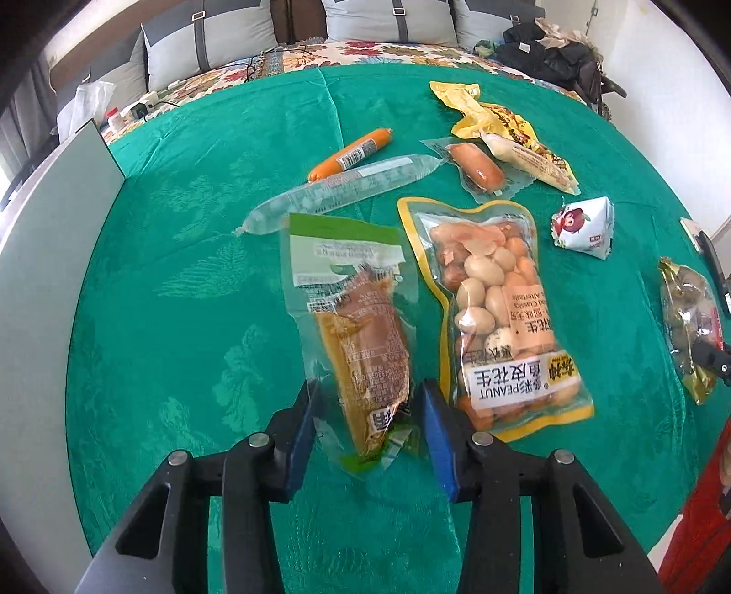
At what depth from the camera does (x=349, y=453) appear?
0.105 metres

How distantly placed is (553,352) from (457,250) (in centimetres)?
7.0

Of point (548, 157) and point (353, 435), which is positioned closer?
point (353, 435)

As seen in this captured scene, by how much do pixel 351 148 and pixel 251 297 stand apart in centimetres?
13.1

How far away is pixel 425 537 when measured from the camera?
0.098 m

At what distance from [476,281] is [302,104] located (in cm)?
29.0

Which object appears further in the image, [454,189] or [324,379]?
[454,189]

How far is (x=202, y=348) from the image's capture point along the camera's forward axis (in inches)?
5.30

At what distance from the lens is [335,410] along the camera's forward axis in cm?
10.6

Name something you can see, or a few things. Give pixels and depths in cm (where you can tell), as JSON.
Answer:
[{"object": "brown snack", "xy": [361, 338], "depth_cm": 11.1}, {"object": "wrapped sausage", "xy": [475, 167], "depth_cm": 18.2}, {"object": "white triangular pack", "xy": [585, 228], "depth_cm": 15.0}, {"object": "green cloth", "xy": [182, 274], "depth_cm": 15.5}, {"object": "grey board", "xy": [50, 219]}, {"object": "long clear tube pack", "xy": [337, 189]}]

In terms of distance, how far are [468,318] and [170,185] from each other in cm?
27.5

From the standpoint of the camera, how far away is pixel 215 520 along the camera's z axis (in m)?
0.096

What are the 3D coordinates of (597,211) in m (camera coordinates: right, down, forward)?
(0.160, -0.071, 0.138)

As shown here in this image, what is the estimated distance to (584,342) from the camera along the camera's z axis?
13.9 centimetres

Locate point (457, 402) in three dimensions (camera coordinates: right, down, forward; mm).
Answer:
(38, 38, 113)

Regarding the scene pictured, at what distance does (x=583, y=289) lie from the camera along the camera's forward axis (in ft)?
0.510

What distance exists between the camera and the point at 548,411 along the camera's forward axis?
107 mm

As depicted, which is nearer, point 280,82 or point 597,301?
point 597,301
